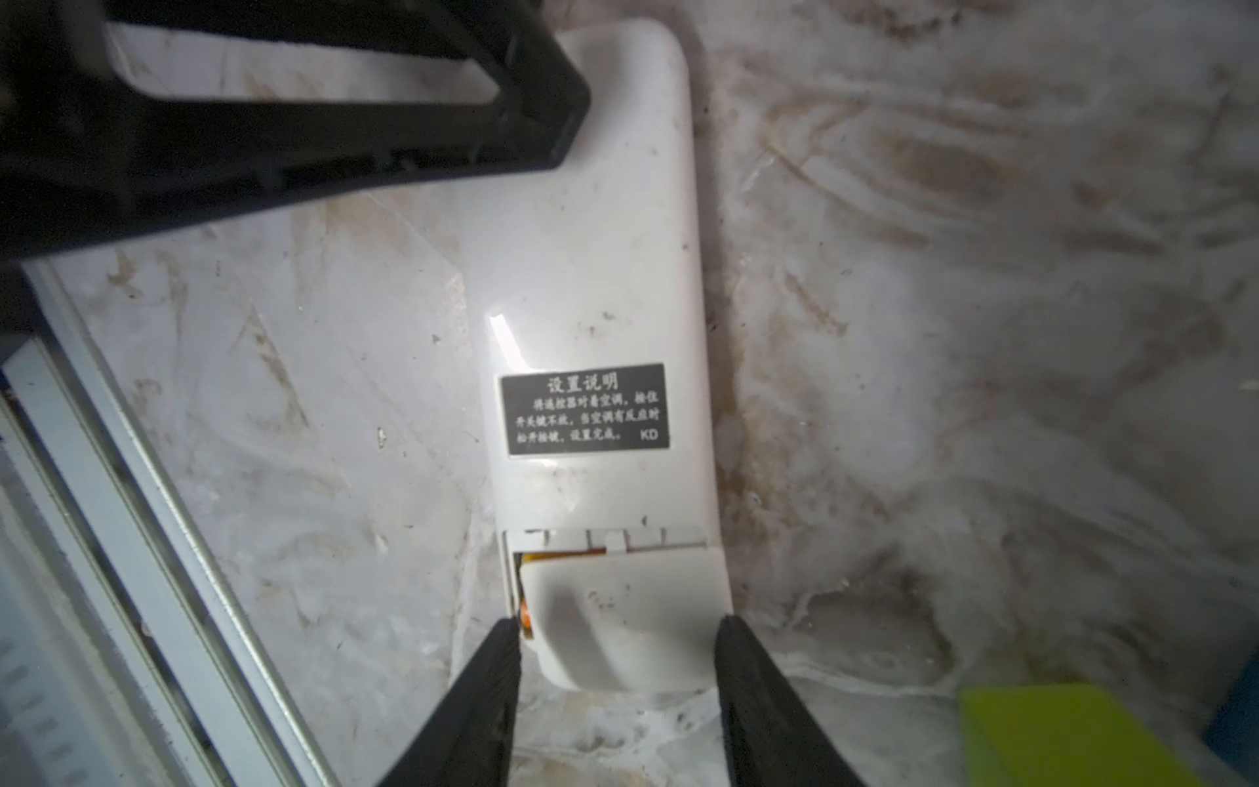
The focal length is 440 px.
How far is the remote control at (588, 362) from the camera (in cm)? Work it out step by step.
True size ≈ 5.1 cm
Edges: (479, 372), (707, 353)
Size in pixels = √((707 - 479)² + (372 - 353)²) = 229 px
Depth = focal length · true size / size in pixels = 440 · 5.1 / 229 = 9.8 cm
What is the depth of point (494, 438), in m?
0.102
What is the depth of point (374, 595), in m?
0.138
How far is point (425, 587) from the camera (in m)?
0.134
